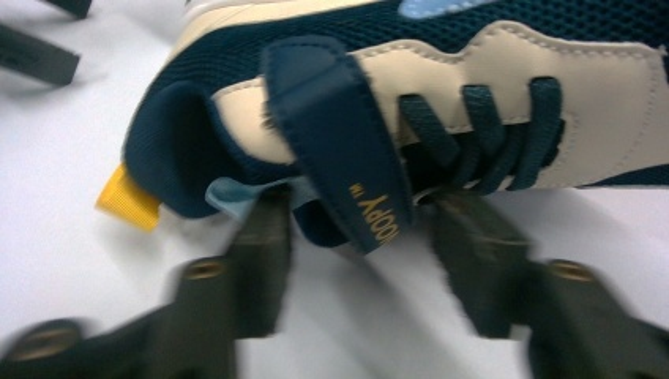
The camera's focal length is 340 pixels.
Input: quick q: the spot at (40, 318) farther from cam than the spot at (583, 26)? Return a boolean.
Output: True
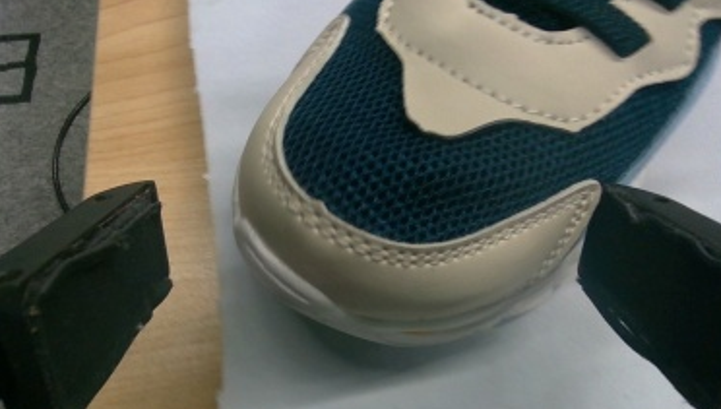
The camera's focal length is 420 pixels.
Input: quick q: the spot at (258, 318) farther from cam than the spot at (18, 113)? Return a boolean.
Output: False
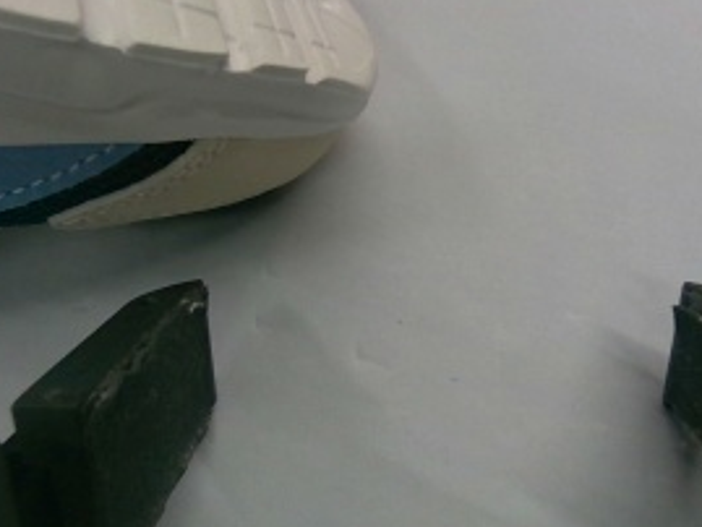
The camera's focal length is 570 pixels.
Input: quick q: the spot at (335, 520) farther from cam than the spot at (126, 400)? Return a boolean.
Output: True
